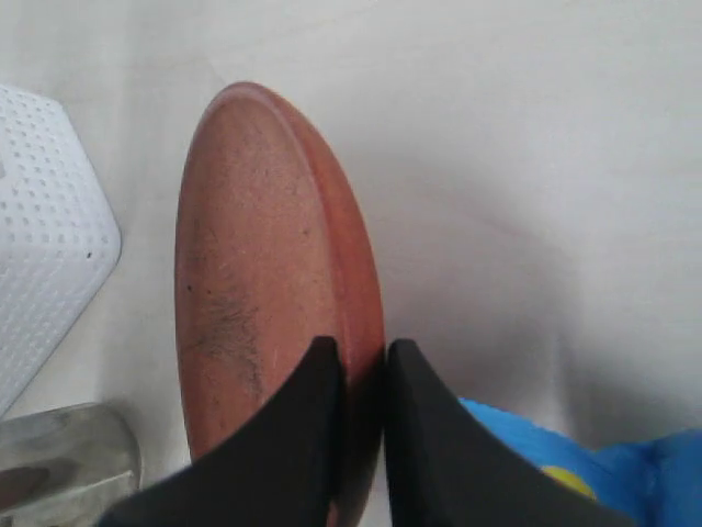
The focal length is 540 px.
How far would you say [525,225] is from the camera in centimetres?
16.5

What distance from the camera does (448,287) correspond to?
17.9 cm

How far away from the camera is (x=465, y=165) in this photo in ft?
0.583

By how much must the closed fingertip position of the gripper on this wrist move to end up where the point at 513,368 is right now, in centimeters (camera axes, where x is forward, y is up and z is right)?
(4.6, -0.5, 4.8)

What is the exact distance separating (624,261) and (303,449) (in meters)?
0.115

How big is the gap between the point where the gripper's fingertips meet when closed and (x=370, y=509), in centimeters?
9.6

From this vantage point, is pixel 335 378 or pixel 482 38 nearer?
pixel 335 378

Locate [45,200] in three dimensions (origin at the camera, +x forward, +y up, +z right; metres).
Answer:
(0.269, 0.020, -0.150)

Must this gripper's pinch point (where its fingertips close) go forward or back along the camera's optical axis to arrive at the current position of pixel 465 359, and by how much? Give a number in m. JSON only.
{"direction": "forward", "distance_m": 0.055}

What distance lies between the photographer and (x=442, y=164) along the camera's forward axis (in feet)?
0.599

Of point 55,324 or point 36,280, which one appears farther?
point 55,324

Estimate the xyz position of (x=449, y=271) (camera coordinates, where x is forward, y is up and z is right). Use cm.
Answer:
(17.9, -1.0, 3.3)

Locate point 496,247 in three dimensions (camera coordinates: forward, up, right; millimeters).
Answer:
(170, -2, 46)

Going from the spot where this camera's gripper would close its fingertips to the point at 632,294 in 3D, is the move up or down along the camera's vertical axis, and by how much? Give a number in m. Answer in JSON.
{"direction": "up", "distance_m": 0.019}

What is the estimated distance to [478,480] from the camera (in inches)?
2.55

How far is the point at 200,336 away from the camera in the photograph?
209 mm

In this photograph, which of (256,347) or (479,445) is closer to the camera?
(479,445)

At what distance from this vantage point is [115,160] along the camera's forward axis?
0.296 metres

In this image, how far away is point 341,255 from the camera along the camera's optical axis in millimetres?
108

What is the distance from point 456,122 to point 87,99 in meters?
0.235

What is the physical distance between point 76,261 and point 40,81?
0.145 metres

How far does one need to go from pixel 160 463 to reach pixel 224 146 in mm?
169

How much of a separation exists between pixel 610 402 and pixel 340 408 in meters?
0.090

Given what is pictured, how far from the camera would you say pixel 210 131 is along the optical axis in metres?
0.182

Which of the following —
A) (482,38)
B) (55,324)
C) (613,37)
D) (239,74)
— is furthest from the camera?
(55,324)

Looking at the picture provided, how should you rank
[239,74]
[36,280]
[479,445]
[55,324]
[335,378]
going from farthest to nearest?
[55,324] > [36,280] > [239,74] > [335,378] > [479,445]

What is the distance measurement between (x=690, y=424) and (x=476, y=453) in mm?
98
